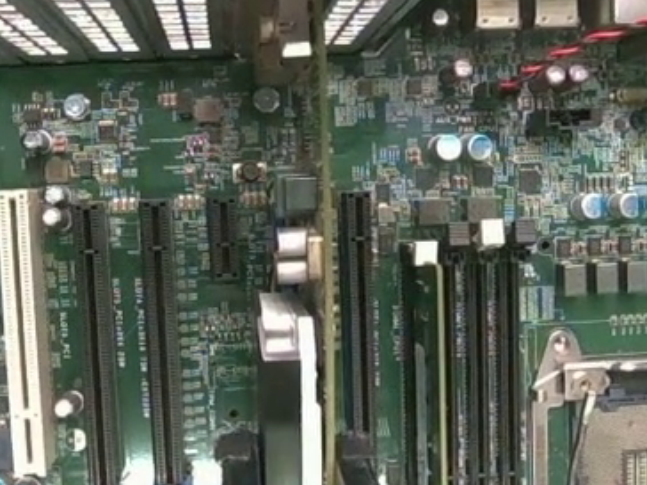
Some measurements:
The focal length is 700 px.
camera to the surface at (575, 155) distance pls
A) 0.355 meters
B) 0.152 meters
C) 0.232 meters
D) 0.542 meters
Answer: C
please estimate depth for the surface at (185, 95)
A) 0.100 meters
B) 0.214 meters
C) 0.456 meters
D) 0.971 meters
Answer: B
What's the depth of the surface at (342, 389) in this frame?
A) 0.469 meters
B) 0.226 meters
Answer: B
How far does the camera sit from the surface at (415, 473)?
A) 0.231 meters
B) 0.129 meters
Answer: A
